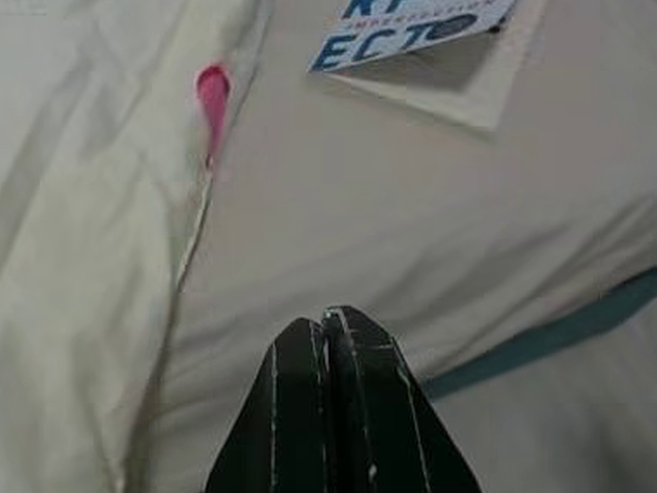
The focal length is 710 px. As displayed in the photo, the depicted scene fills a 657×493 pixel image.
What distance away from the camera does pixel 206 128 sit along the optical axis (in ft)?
1.455

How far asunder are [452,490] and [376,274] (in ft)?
1.277

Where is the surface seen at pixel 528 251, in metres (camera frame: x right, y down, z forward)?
(0.135, 0.005, 0.494)

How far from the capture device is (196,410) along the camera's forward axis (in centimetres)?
45.4

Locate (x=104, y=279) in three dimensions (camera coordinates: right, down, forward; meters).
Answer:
(-0.121, 0.019, 0.381)

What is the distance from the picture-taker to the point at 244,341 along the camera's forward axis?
1.436ft

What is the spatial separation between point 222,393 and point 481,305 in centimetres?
18.9

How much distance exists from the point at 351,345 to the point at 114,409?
1.010 ft

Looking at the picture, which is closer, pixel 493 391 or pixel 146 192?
pixel 146 192

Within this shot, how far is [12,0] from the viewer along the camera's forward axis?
0.460 metres

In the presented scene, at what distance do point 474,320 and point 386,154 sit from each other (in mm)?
131

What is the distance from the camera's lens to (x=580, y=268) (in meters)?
0.518

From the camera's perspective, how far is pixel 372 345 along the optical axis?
0.092 metres

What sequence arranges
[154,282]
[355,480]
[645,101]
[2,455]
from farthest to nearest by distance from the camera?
[645,101] > [154,282] > [2,455] > [355,480]

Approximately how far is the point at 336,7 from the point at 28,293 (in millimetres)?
333

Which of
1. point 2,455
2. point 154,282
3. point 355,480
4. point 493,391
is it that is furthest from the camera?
point 493,391

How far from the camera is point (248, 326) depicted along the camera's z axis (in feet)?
1.431

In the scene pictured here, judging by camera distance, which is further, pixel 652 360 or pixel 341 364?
pixel 652 360

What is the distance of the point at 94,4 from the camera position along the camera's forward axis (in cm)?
46.7

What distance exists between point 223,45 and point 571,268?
0.935 feet

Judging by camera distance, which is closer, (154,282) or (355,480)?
(355,480)

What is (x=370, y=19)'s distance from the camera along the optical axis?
21.61 inches

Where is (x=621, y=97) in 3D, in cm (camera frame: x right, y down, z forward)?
(21.4, -10.8, 54.0)
